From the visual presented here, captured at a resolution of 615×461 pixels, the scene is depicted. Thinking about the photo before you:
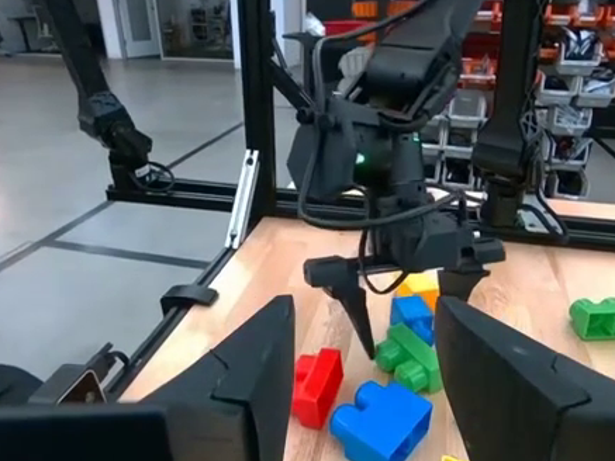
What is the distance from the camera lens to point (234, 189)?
76.9 centimetres

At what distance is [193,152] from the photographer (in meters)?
3.343

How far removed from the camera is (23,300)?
1.892 meters

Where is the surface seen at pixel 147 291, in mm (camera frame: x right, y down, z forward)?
(-676, 259, 1940)

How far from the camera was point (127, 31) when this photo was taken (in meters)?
5.597

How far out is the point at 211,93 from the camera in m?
4.894

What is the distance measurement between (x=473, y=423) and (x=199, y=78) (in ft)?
18.643

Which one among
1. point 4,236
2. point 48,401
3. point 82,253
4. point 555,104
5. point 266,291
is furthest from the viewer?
point 4,236

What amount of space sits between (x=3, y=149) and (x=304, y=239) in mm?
3927

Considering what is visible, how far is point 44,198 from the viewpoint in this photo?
2.824 metres

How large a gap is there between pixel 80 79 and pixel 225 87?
463.7 centimetres

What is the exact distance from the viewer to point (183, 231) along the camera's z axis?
2.432 m

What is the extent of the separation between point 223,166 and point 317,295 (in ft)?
9.057

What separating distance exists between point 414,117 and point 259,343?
31.1 cm

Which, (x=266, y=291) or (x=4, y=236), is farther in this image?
(x=4, y=236)

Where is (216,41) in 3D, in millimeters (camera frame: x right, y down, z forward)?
(-1106, -2299, 5582)

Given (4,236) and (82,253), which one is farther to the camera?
(4,236)

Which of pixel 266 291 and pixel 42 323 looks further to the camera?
pixel 42 323

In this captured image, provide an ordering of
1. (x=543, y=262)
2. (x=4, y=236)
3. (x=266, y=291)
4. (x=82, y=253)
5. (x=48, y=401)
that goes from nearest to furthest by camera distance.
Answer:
(x=48, y=401) → (x=266, y=291) → (x=543, y=262) → (x=82, y=253) → (x=4, y=236)

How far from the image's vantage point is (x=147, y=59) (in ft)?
19.457

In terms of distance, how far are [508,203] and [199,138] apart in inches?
128.24

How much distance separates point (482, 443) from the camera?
0.079 meters

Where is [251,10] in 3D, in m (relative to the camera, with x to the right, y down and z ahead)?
(-0.072, -0.284, 0.591)
